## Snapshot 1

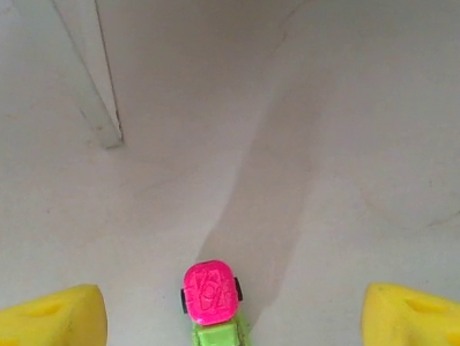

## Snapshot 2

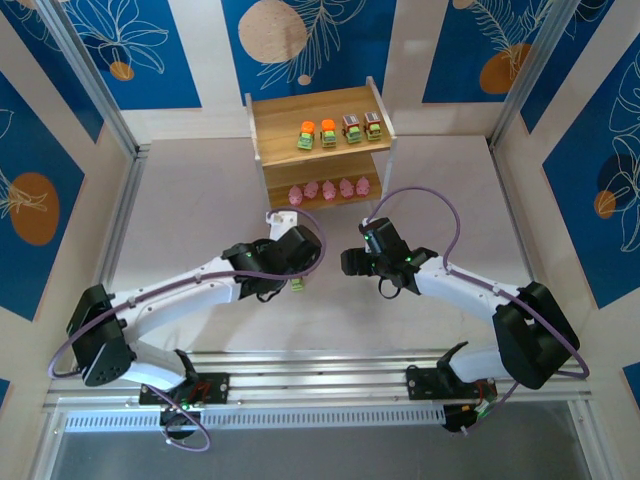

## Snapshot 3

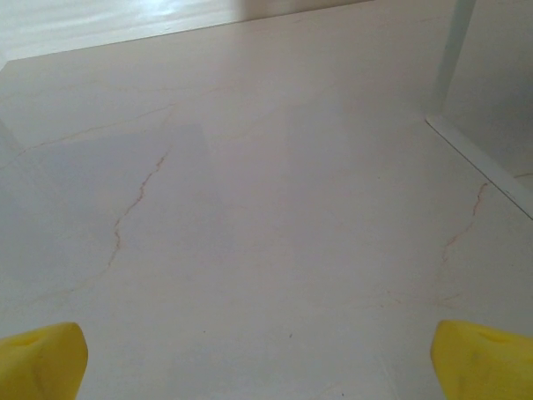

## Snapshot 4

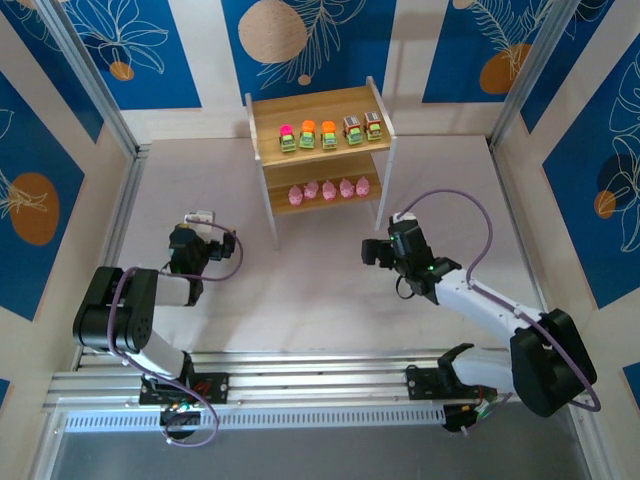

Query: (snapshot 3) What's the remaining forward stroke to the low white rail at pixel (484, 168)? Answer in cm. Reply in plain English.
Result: I'd say 13.1 cm.
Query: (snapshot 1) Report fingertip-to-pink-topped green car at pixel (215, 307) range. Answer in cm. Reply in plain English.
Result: Around 13.1 cm, I'd say.
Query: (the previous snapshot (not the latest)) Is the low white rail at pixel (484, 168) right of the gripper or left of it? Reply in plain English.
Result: Right.
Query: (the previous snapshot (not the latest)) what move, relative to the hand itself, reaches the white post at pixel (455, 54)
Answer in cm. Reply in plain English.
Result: Move the gripper 12.4 cm right, 6.7 cm up and 16.6 cm forward.
